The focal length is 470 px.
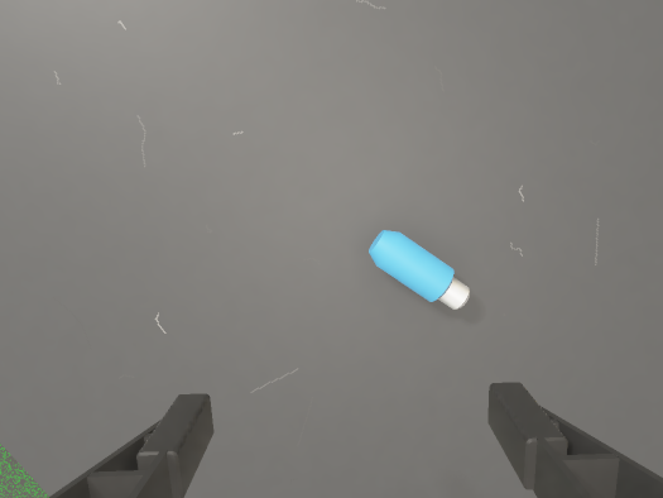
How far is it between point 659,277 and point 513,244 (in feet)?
0.26

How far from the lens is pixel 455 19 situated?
220mm

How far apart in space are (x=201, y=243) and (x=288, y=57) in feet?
0.32

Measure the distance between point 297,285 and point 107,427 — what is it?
0.13 m

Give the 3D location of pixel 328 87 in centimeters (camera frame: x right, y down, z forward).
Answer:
(-0.1, -7.6, 22.5)

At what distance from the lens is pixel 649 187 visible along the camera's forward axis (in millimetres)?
231

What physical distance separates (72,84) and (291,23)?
0.11 m

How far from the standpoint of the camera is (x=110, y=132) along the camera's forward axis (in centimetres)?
22.9

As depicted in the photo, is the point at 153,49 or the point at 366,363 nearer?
the point at 153,49

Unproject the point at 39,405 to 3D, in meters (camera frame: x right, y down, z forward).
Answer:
(-0.157, 0.084, 0.252)

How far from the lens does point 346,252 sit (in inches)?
9.34

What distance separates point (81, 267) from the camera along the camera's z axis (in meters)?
0.24

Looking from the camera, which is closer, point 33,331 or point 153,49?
point 153,49

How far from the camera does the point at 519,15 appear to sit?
8.62 inches

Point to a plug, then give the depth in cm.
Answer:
[418,269], 21.8 cm

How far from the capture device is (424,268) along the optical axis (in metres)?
0.22

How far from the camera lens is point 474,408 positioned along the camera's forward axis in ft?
0.82
